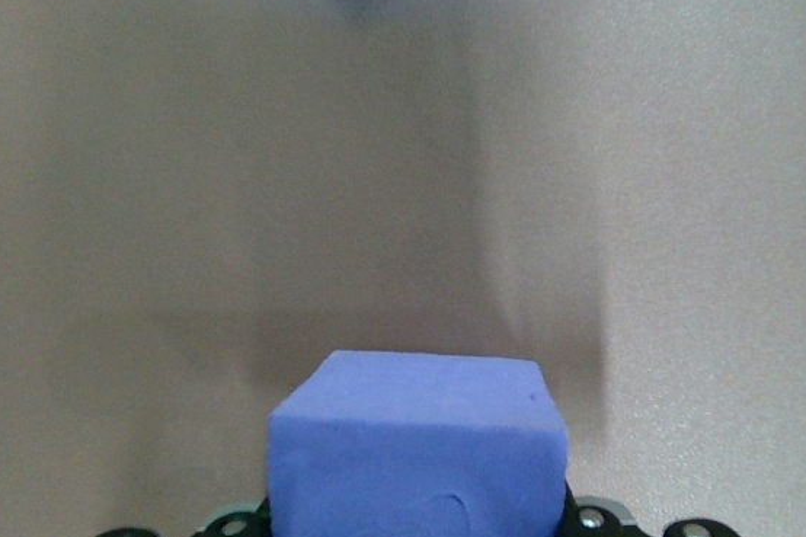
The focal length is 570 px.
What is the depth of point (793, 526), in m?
0.159
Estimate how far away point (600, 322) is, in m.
0.164
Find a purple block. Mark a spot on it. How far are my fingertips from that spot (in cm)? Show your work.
Where the fingertips would meet: pixel (427, 463), depth ≈ 16.4 cm
Purple block: pixel (418, 463), depth ≈ 11.0 cm
Forward = object depth − fingertip depth = 11.0 − 16.4 = -5.4 cm
Right of the fingertips ≈ 0.2 cm
Down from the fingertips ≈ -1.9 cm
Total distance = √(forward² + right² + down²) = √((-5.4)² + 0.2² + (-1.9)²) = 5.7 cm
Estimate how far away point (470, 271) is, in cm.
16.7
